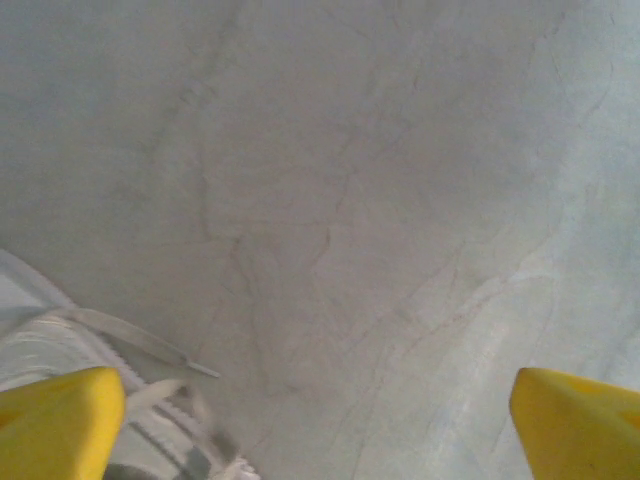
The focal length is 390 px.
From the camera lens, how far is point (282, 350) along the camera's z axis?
217 millimetres

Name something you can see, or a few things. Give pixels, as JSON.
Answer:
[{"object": "thin white lace", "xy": [151, 345]}]

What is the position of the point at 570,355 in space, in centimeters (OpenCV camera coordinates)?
(15.8, 7.0, 23.9)

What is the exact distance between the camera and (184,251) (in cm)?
22.6

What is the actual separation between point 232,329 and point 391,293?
9.5 centimetres

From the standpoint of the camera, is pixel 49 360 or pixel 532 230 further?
pixel 532 230

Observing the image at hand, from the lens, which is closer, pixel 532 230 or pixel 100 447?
pixel 100 447

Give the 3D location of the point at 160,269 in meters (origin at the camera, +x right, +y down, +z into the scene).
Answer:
(-0.087, 0.016, 0.221)

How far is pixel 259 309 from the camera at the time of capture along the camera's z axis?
0.222 m

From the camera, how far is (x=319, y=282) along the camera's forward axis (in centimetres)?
23.2

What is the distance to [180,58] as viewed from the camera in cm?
26.4

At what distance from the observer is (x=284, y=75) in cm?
27.2

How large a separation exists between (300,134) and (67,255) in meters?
0.156

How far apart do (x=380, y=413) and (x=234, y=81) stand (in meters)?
0.228

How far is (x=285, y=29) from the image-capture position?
0.284m

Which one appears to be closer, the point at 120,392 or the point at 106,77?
the point at 120,392

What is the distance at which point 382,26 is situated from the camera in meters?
0.298

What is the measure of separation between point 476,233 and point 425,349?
84 millimetres
